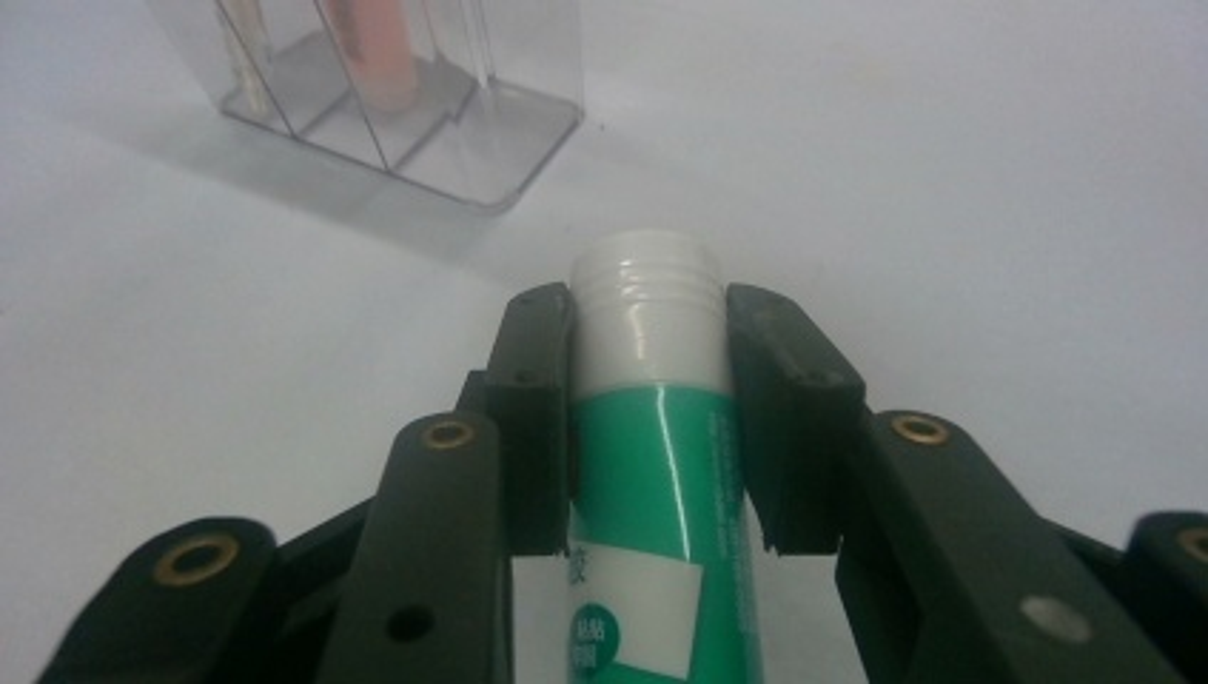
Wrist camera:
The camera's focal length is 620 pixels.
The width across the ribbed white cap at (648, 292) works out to 2.4 cm.
